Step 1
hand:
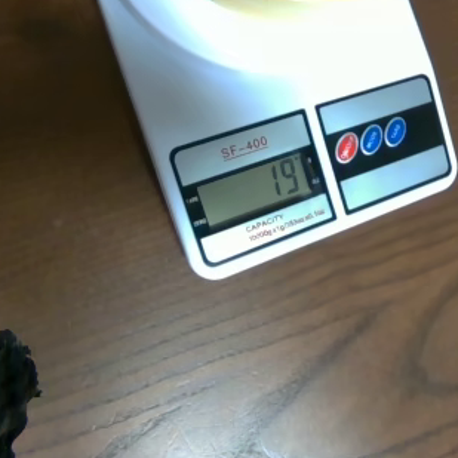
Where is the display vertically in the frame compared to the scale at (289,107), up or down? down
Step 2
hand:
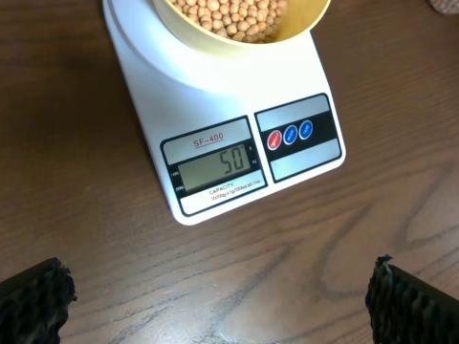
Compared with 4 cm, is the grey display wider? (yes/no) no
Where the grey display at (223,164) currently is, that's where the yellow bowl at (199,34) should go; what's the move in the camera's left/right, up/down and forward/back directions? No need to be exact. right by 1 cm, down by 7 cm, forward by 6 cm
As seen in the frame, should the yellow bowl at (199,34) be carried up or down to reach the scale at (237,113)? down
